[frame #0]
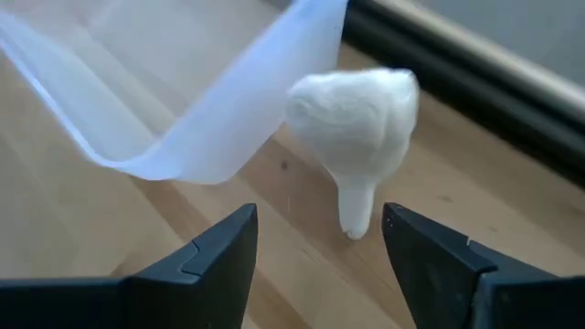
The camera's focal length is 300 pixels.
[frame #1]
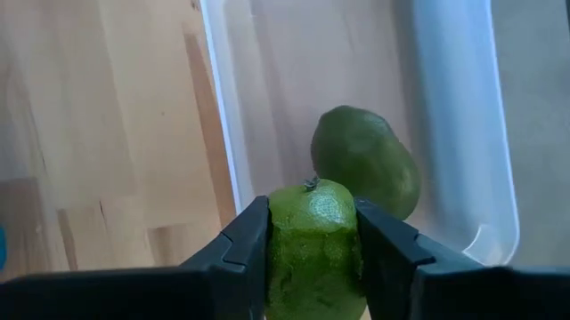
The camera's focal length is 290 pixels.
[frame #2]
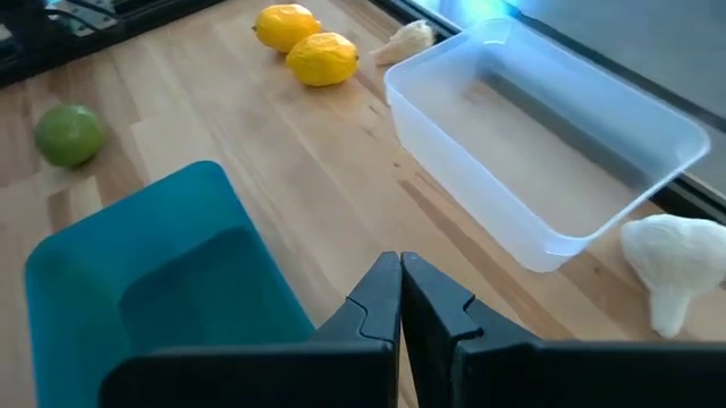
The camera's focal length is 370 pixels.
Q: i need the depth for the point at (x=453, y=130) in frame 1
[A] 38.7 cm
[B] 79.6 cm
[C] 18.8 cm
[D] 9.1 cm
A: C
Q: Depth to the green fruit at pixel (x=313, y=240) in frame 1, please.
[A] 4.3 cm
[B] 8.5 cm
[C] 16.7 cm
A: B
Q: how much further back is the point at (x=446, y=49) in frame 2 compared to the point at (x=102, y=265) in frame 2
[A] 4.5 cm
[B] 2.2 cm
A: A
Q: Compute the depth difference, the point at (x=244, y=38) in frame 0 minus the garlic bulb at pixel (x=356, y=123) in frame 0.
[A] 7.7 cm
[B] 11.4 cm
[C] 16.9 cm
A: A
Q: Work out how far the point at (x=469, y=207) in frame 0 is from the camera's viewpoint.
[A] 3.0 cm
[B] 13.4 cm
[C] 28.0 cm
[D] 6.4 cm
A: B
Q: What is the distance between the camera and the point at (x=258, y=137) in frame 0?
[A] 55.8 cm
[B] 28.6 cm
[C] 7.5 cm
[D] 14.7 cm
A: D
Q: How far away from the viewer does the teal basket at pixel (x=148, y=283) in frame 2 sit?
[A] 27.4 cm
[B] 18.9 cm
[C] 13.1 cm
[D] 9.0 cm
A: A
